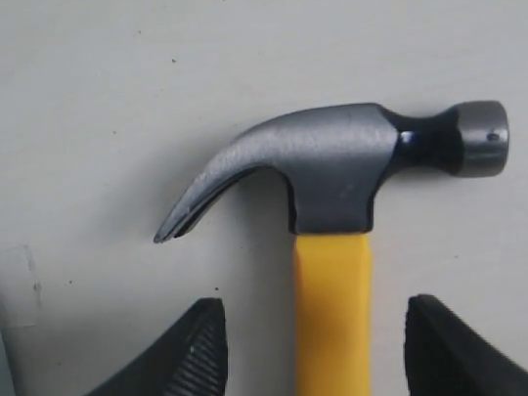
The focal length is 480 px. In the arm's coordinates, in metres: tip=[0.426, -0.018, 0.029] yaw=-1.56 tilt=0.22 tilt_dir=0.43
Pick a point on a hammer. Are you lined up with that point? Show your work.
Hammer: pixel (331, 237)
Where the gripper would land: (323, 291)
Offset right in the image ≈ 0.002 m
Offset up in the image ≈ 0.017 m
Image right, in the arm's axes = (cos(yaw), sin(yaw)) = (cos(-1.56), sin(-1.56)) = (0.011, -1.000)
Image up, in the arm's axes = (-sin(yaw), cos(yaw)) = (1.000, 0.011)
Move = offset right × image right + offset up × image up = 0.002 × (0.011, -1.000) + 0.017 × (1.000, 0.011) = (0.017, -0.002) m
Target = tip + move = (0.426, -0.018) + (0.017, -0.002) = (0.443, -0.020) m
Distance to move = √(0.017² + (-0.002)²) = 0.017 m
Lined up (within 0.02 m)? 0.017 < 0.02, so yes
